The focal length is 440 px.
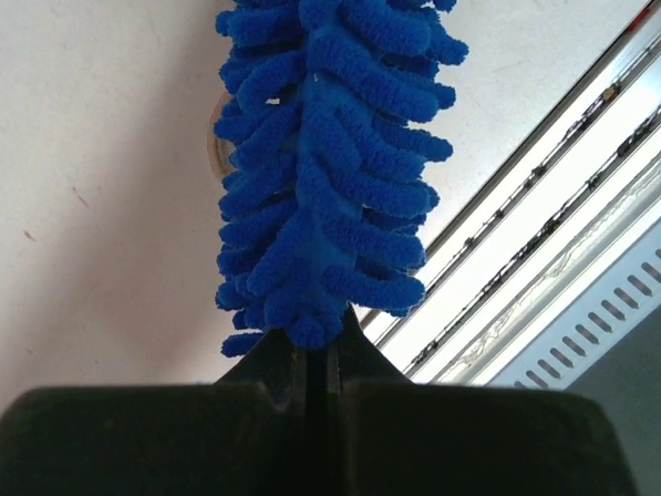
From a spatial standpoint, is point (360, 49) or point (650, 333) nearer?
point (360, 49)

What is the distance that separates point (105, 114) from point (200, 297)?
0.483 ft

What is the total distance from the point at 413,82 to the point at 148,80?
249 mm

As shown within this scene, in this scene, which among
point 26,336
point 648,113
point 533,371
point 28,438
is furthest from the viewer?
point 26,336

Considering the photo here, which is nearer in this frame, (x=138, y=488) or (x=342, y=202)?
(x=138, y=488)

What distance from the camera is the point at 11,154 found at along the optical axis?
322 millimetres

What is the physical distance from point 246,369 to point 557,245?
0.837 feet

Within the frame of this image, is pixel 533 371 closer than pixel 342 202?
No

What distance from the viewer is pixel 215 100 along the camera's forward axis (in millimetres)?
295

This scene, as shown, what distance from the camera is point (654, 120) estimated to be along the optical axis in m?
0.266

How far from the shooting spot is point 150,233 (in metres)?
0.317

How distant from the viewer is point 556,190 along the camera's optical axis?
0.904 feet

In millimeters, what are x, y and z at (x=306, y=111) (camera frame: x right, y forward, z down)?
(-6, 103, -32)

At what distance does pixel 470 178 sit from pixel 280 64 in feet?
0.669

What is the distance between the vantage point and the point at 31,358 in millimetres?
350

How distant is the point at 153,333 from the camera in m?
0.331

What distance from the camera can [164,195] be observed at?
31.1 cm

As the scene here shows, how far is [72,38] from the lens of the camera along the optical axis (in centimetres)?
30.1

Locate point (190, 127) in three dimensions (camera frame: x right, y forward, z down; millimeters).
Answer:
(-97, 300, -83)

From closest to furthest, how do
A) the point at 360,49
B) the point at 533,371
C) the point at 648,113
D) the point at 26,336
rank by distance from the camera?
the point at 360,49
the point at 648,113
the point at 533,371
the point at 26,336

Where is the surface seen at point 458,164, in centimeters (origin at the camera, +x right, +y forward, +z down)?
(8.2, 28.1, -5.4)

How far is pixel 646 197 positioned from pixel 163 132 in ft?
1.041

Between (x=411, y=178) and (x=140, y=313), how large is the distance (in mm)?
286
